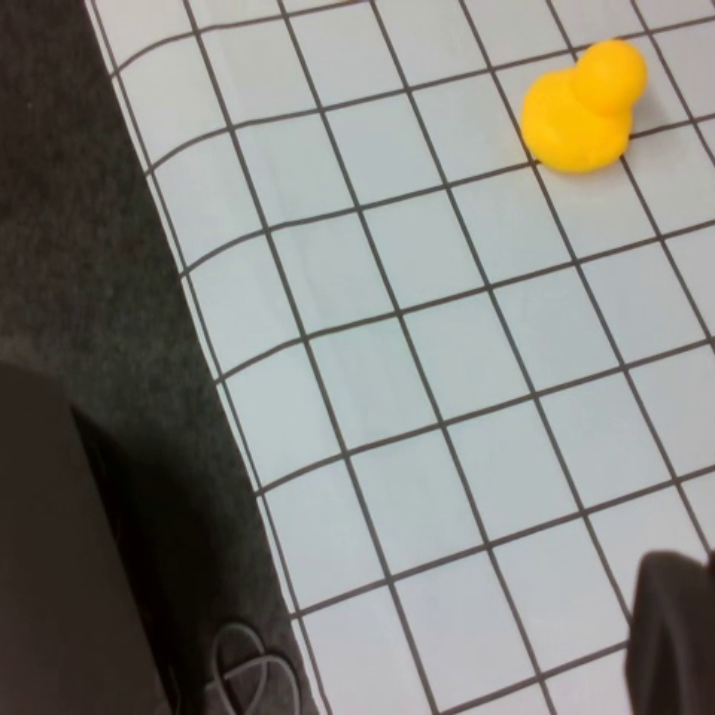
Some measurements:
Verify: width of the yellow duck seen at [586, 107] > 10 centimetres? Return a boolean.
false
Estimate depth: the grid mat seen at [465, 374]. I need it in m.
0.362 metres
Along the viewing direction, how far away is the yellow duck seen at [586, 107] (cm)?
37.6 centimetres
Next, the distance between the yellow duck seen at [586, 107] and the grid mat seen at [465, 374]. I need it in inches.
4.8 inches
